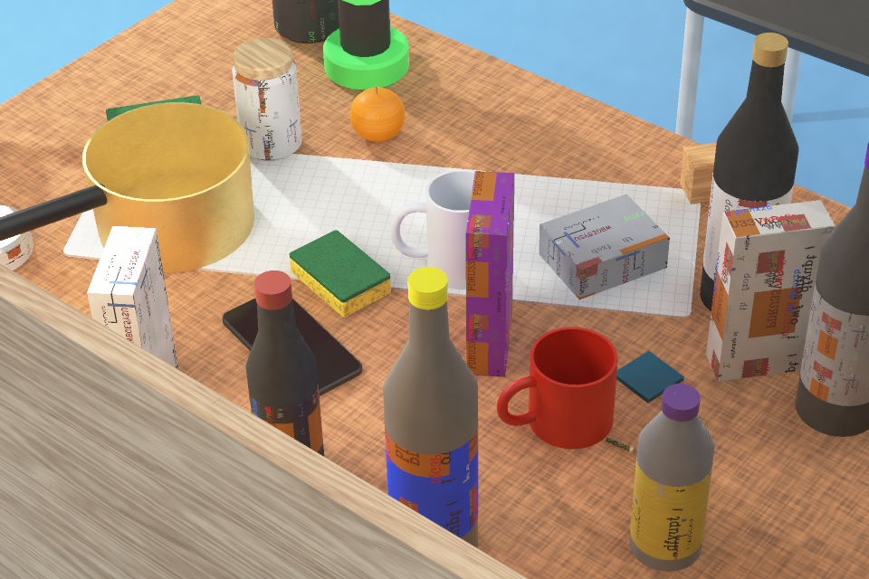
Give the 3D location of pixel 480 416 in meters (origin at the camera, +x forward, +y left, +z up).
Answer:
(1.620, -0.043, -0.119)

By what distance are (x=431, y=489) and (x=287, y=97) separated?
0.613m

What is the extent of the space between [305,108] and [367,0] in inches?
5.75

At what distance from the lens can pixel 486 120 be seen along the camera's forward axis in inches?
77.73

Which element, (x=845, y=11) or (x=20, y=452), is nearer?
(x=20, y=452)

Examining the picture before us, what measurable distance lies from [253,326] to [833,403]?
0.560m

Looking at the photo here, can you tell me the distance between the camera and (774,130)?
158.1 centimetres

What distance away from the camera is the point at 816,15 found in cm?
260.1

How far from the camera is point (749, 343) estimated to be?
5.320 feet

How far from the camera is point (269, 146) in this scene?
6.229 feet

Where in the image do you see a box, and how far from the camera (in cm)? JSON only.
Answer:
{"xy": [490, 272], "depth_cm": 157.3}

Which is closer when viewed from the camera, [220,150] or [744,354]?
[744,354]

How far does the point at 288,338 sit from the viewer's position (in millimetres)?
1440

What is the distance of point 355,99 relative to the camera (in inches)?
75.98

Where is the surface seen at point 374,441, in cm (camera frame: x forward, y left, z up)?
(159.7, 5.5, -14.0)

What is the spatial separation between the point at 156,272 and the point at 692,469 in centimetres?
51.3

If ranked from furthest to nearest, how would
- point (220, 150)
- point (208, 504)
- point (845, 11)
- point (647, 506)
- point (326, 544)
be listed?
point (845, 11), point (220, 150), point (647, 506), point (208, 504), point (326, 544)

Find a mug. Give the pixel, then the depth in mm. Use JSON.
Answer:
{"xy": [564, 403], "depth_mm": 1550}

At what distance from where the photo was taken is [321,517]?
931mm
